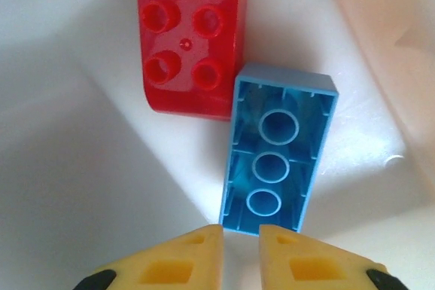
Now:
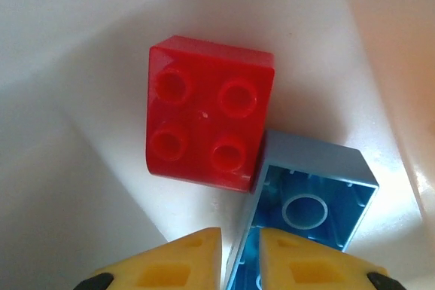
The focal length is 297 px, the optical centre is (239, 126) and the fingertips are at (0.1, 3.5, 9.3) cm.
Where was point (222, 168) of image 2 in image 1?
[202, 86]
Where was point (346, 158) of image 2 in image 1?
[314, 78]
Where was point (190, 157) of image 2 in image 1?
[176, 81]
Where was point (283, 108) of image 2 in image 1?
[263, 44]
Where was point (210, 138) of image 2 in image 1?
[190, 61]
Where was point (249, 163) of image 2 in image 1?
[226, 85]
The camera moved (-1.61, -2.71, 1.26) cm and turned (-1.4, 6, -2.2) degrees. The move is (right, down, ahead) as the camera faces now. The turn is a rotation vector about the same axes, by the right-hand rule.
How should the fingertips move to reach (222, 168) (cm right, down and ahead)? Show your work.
In image 1: (202, 86)
Lens distortion: small
Corrected for the turn = (202, 86) rotated by (1.4, -6, 2.2) degrees = (171, 76)
Parallax in y = 76 - 168 = -92 px
Pixels from centre = 76 - 126 = -50 px
Depth = (focal length · move down - pixels from centre · move ahead) / parallax = (297 · (-2.71) - (-50) · 1.26) / (-92) = (-804.87 - (-63)) / (-92) = -741.87 / (-92) = 8.1 cm
Right of the camera = (x - centre x) · depth / focal length = (222 - 239) · 8.1 / 297 = -0.5 cm
Down from the camera = (y - centre y) · depth / focal length = (168 - 126) · 8.1 / 297 = 1.1 cm
From the fingertips = (right, down, depth) - fingertips = (-0.5, 1.1, 8.1) - (0.1, 3.5, 9.3) = (-0.6, -2.4, -1.2) cm
Between the fingers? no
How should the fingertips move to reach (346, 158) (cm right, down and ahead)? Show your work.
In image 1: (314, 78)
Lens distortion: small
Corrected for the turn = (314, 78) rotated by (1.4, -6, 2.2) degrees = (284, 74)
Parallax in y = 74 - 158 = -84 px
Pixels from centre = 74 - 126 = -52 px
Depth = (focal length · move down - pixels from centre · move ahead) / parallax = (297 · (-2.71) - (-52) · 1.26) / (-84) = (-804.87 - (-65.52)) / (-84) = -739.35 / (-84) = 8.8 cm
Right of the camera = (x - centre x) · depth / focal length = (346 - 239) · 8.8 / 297 = 3.2 cm
Down from the camera = (y - centre y) · depth / focal length = (158 - 126) · 8.8 / 297 = 0.9 cm
From the fingertips = (right, down, depth) - fingertips = (3.2, 0.9, 8.8) - (0.1, 3.5, 9.3) = (3.1, -2.6, -0.5) cm
Between the fingers? no
